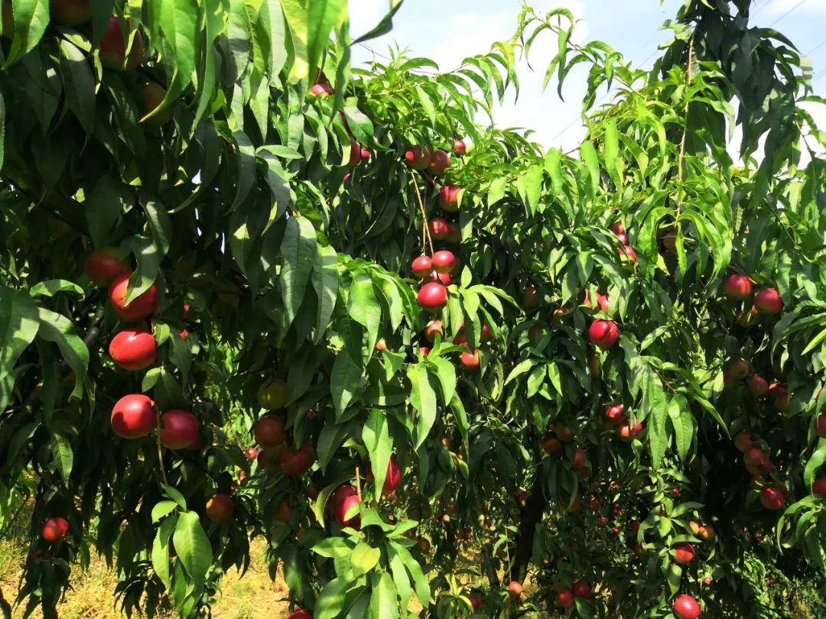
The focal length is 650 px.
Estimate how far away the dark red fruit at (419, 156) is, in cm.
190.3
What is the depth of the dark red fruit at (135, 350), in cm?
101.7
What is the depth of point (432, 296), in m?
1.740
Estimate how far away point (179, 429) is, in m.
1.082
